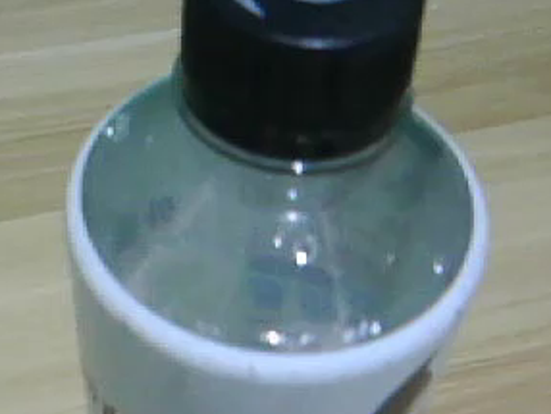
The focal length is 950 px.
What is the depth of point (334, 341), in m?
0.128
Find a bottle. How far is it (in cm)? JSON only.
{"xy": [278, 226], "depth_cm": 12.7}
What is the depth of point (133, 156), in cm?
13.8
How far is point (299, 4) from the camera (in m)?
0.111
